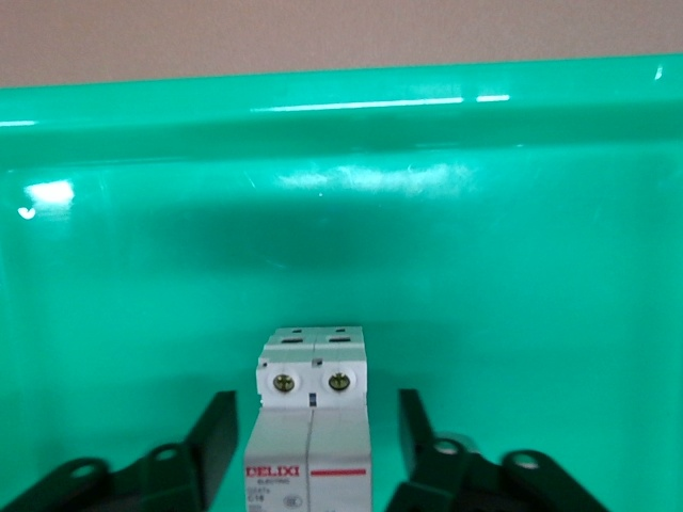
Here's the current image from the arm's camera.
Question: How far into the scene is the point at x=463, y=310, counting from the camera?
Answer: 6.8 inches from the camera.

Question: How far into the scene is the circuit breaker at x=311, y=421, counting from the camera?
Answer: 5.0 inches from the camera.

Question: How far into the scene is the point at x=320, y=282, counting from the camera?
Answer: 6.8 inches from the camera.

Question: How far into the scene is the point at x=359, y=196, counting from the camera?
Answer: 6.5 inches from the camera.

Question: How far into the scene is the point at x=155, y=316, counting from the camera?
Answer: 6.9 inches from the camera.

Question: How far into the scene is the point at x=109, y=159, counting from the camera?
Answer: 6.3 inches from the camera.

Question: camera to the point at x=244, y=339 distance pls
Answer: I'd estimate 6.9 inches.

